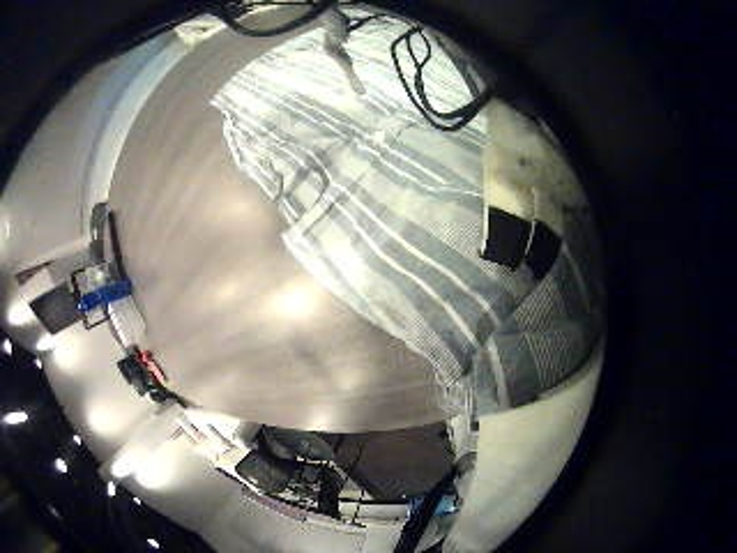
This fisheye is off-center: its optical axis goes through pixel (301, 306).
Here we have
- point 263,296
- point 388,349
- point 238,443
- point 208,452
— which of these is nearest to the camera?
point 388,349

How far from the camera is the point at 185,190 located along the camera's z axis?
9.29 inches

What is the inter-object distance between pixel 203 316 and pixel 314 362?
242mm

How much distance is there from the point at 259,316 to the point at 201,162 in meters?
0.278

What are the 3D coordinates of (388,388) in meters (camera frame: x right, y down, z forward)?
(0.127, 0.117, 0.216)

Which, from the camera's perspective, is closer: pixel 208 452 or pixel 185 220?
pixel 185 220

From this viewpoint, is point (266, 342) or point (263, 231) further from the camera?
point (266, 342)

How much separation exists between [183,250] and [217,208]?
5.06 inches

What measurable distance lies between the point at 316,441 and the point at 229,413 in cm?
75.9

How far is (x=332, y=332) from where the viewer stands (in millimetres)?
221

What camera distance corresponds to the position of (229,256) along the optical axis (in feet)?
0.805

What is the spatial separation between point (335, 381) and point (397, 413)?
0.119 m

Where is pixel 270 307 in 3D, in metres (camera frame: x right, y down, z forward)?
(-0.042, 0.001, 0.247)

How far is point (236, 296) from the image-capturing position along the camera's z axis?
0.879 ft

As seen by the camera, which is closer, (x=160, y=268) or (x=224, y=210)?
(x=224, y=210)

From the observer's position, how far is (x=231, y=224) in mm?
223

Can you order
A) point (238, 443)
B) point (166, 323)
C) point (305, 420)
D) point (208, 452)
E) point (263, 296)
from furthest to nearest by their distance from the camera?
point (208, 452) > point (238, 443) > point (166, 323) > point (305, 420) > point (263, 296)

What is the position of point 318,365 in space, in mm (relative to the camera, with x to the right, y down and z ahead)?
(29, 88, 250)

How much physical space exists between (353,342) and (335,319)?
39 mm

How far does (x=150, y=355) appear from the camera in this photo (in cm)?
67.8

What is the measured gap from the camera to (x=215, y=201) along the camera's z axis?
0.220 metres

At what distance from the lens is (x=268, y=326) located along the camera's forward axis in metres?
0.262

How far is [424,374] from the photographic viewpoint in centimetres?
18.7
